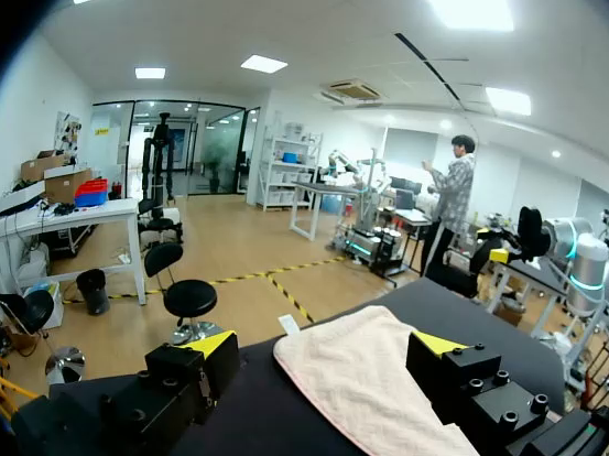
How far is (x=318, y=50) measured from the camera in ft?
6.332

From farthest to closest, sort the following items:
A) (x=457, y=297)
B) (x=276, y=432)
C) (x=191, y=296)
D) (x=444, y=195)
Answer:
(x=444, y=195), (x=191, y=296), (x=457, y=297), (x=276, y=432)

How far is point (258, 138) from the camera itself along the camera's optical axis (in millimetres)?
3592

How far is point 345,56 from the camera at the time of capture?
1.995 meters

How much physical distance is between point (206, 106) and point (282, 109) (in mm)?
1418

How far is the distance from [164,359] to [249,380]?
1.071 feet

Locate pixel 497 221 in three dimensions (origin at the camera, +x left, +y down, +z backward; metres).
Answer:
(-2.527, -0.139, -2.310)

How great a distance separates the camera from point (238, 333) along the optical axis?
4.170 feet

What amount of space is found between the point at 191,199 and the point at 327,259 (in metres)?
2.852

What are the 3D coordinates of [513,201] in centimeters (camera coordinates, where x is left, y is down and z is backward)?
(-344.9, -54.5, -270.3)

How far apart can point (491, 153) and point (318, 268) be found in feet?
11.580

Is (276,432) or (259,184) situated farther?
(259,184)

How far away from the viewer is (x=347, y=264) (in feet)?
7.916

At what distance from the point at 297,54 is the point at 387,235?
228.6cm

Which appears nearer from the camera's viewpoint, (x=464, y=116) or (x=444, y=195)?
(x=444, y=195)

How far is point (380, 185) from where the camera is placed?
2.831 metres

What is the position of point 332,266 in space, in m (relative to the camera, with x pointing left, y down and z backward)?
(-0.279, 0.385, -2.337)

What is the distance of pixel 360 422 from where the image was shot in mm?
252

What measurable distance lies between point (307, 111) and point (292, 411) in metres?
4.018

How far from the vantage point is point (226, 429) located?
8.66 inches

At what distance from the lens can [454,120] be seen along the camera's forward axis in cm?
268.0

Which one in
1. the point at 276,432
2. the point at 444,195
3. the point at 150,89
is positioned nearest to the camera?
the point at 276,432
